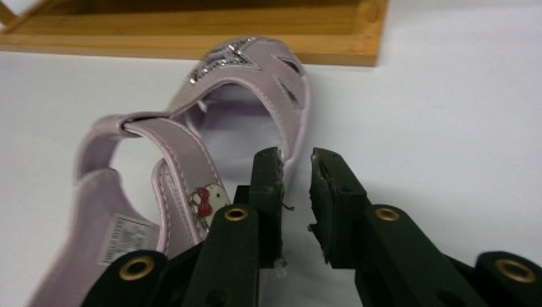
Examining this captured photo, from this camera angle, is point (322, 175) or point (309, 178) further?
point (309, 178)

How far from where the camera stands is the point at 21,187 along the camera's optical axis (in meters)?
0.191

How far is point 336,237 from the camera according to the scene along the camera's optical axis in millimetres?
75

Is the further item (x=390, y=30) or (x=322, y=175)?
(x=390, y=30)

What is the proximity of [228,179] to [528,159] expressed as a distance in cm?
14.4

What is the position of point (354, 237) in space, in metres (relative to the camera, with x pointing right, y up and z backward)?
(0.023, -0.023, -0.075)

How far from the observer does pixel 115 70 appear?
0.822 ft

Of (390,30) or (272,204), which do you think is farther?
(390,30)

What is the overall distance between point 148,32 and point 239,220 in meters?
0.264

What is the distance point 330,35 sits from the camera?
200 millimetres

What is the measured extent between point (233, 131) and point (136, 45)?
14.9cm

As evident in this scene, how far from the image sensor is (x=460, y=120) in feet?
0.473

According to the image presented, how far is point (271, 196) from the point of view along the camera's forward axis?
0.075 m

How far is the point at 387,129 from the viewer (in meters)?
0.151

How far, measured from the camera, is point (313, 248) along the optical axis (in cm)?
12.5

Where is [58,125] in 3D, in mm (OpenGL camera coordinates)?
(-171, 22, -222)

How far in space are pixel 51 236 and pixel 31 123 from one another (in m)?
0.125
